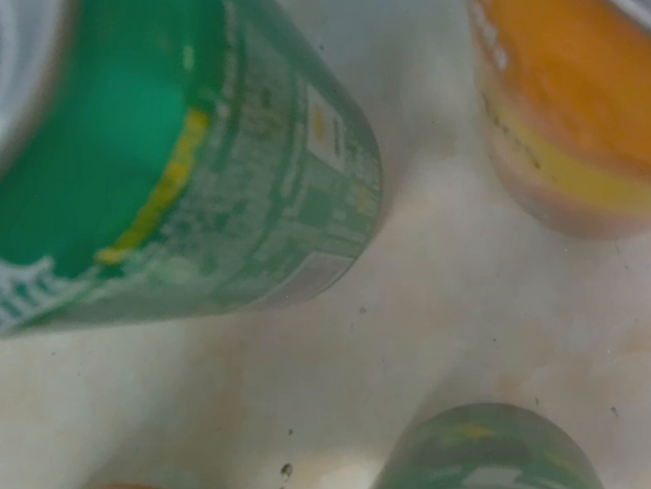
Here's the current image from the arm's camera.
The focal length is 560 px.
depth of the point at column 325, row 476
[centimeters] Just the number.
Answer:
16.2
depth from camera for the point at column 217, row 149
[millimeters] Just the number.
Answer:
75
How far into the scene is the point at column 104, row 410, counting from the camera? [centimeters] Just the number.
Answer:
18.3
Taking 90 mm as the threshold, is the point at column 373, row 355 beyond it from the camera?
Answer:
Yes.
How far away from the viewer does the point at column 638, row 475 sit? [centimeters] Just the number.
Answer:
13.5
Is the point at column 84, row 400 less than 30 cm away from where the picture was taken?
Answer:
Yes.
